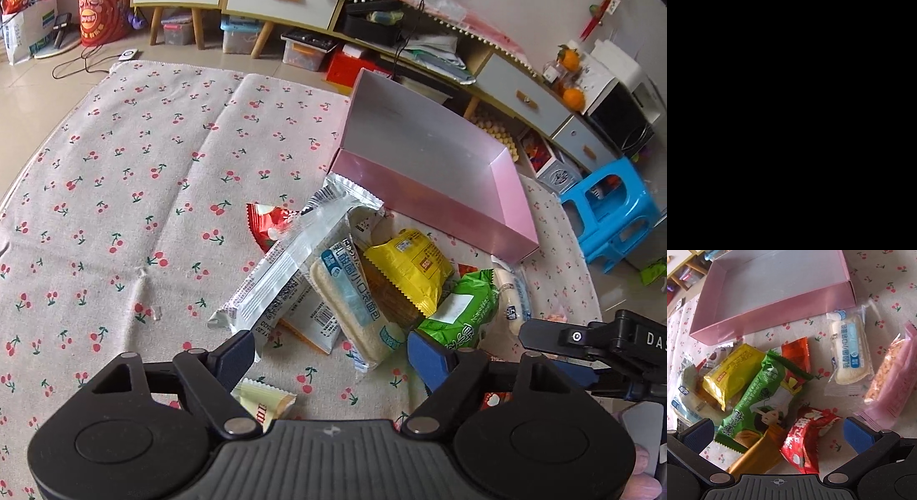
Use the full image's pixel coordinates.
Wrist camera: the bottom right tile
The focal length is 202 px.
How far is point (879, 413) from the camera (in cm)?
14.4
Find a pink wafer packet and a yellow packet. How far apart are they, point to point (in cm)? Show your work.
Pink wafer packet: pixel (894, 379), depth: about 14.0 cm
Yellow packet: pixel (733, 373), depth: about 22.3 cm
Gap across the image: about 14.4 cm
Depth gap = 22.3 - 14.0 = 8.3 cm
Distance = sqrt(gap across the image^2 + depth gap^2) = sqrt(14.4^2 + 8.3^2) = 16.6 cm
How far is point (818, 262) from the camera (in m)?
0.277
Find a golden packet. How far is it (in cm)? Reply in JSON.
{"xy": [757, 454], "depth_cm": 19.0}
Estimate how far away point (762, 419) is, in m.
0.190
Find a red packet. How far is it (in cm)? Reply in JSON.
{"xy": [805, 438], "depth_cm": 16.9}
